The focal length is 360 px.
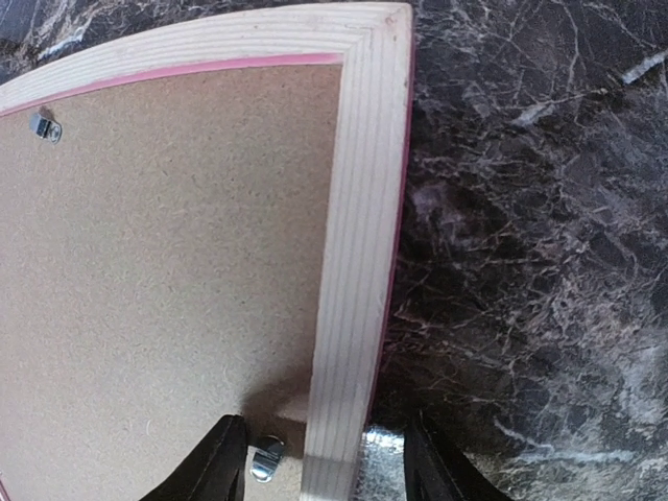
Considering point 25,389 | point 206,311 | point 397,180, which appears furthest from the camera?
point 25,389

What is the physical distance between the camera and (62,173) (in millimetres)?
112

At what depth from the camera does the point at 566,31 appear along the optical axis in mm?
71

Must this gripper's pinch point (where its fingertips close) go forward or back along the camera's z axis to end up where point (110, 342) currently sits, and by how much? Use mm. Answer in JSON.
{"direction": "forward", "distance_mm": 19}

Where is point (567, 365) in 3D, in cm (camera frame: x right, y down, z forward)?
(6.9, 3.2, 8.2)

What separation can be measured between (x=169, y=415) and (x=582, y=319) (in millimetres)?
135

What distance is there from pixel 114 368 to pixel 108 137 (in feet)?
0.277

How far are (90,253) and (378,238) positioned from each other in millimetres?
102

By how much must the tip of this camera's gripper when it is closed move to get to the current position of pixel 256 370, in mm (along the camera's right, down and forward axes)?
(-20, -17, 5)

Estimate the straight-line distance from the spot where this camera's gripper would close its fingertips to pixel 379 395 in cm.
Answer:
1.9

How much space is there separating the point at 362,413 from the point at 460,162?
0.230 feet

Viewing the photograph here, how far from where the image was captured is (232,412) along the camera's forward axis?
103 mm

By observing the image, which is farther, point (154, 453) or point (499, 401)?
point (154, 453)

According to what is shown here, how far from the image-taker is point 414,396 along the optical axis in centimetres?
9.5

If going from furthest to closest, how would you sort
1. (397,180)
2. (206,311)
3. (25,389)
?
(25,389), (206,311), (397,180)

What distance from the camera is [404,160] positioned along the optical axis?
3.11 inches

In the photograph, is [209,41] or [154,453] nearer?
[209,41]

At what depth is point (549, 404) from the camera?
0.084 metres

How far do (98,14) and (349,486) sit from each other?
20.6 centimetres

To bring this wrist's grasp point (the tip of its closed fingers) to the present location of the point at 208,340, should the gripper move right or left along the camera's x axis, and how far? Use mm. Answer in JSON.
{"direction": "left", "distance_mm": 35}

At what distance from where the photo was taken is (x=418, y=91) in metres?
0.085

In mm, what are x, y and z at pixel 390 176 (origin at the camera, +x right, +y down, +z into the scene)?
(15, -17, 78)

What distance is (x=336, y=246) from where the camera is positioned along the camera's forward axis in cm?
8.5

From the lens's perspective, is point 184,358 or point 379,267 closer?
point 379,267

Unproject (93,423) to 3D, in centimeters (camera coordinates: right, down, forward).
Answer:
(-10.2, 7.6, 12.3)

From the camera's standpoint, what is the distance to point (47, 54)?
0.400 ft

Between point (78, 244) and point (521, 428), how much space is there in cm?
16.3
